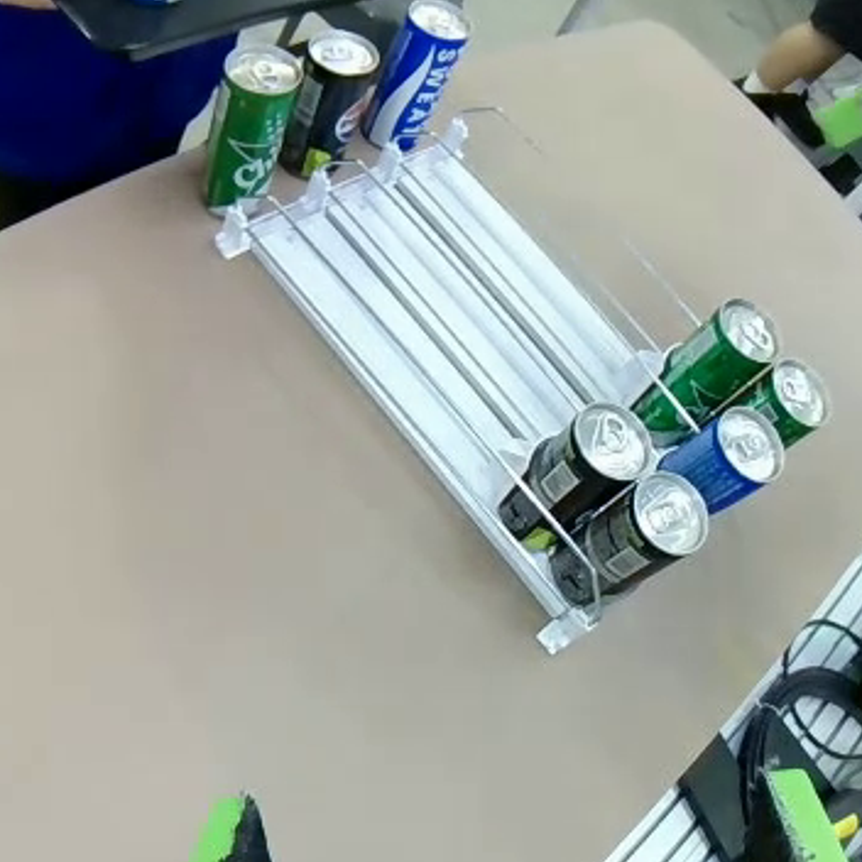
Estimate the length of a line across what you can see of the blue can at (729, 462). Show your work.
Actual size ≈ 5.0 cm
Edge pixels: (705, 429), (753, 494)
Apparent size = sqrt((753 - 705)^2 + (494 - 429)^2) = 81 px
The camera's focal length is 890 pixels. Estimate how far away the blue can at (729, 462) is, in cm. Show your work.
Distance from the camera = focal length * actual size / apparent size = 890 * 5.0 / 81 = 54.9 cm
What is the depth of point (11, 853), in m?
0.432
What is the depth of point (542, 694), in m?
0.577
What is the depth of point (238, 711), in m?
0.505
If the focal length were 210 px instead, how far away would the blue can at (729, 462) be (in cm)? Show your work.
Distance from the camera = focal length * actual size / apparent size = 210 * 5.0 / 81 = 13.0 cm
